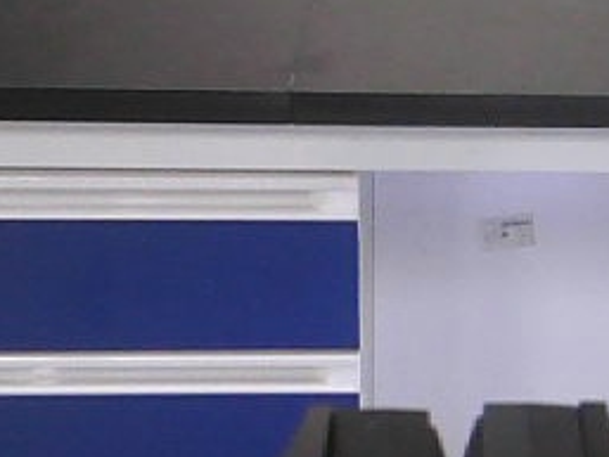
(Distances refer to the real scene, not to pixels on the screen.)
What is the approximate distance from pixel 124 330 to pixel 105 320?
0.01m

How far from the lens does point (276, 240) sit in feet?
2.75

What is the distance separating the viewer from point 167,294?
86.4 centimetres

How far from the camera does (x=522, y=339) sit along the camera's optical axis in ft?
4.13

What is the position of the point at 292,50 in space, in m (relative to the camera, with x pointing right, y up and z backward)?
(-0.008, 0.126, -0.836)

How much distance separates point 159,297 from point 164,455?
0.14 metres

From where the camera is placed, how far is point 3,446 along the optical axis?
0.93 metres

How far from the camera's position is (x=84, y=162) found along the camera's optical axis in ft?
2.67

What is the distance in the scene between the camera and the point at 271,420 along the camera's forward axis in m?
0.90

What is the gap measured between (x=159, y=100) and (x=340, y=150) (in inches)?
4.75

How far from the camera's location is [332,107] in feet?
2.52

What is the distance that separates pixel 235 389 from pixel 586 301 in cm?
48.8

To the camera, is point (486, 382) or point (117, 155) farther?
point (486, 382)

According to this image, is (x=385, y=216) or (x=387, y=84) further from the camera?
(x=385, y=216)

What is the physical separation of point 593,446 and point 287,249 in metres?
0.74

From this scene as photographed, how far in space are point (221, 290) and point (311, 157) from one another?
13.0 centimetres

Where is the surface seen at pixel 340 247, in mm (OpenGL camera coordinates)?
(25, -13, -836)

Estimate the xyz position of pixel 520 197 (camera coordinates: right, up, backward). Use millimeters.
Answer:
(220, 31, -1182)

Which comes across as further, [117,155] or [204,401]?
[204,401]

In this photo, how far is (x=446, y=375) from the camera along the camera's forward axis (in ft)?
4.21

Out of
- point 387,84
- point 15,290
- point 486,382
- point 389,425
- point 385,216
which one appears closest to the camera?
point 389,425

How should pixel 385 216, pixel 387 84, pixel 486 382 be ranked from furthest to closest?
1. pixel 486 382
2. pixel 385 216
3. pixel 387 84

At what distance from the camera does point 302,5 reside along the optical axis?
0.94 meters
